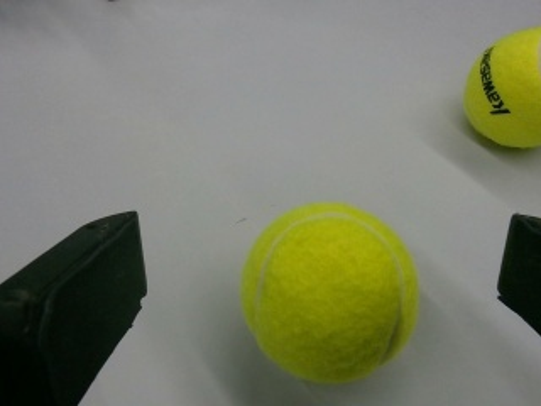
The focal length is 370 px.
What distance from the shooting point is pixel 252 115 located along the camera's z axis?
0.803 ft

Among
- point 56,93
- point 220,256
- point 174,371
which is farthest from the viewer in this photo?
point 56,93

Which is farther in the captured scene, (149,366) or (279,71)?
(279,71)

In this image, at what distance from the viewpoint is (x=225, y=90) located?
260 mm

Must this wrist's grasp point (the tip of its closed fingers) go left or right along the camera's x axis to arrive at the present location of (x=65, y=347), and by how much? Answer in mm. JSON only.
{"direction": "left", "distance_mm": 48}

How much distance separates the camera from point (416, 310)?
0.163m

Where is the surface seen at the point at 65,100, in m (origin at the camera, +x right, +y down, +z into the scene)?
(-0.139, -0.070, 0.256)

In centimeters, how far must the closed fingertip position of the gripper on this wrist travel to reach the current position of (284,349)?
4.2

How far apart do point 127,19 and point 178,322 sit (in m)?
0.264

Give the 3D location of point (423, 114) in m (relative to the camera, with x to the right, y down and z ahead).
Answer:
(0.104, -0.060, 0.243)

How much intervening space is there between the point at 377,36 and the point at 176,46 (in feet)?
0.529

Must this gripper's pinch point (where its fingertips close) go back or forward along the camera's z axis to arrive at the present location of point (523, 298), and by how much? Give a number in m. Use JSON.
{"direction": "back", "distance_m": 0.029}

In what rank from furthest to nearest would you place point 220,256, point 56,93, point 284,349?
point 56,93 → point 220,256 → point 284,349

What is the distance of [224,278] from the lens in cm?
18.2

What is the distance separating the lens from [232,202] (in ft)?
0.678

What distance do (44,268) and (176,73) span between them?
9.19 inches

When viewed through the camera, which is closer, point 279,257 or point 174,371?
point 279,257

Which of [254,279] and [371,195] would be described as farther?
[371,195]

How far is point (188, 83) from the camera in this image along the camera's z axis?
26.4cm

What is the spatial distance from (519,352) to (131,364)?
171mm

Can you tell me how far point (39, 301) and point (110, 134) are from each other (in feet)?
0.662

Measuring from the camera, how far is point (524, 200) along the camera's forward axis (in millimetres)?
202

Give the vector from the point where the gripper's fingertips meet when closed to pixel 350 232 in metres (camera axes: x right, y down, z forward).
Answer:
(0.012, 0.003, 0.008)

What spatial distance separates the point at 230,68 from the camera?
0.897 feet

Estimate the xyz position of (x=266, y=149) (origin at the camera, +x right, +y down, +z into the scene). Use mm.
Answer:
(-2, -33, 227)

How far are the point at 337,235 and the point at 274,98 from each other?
0.522 feet

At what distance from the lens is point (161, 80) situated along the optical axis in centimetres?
26.7
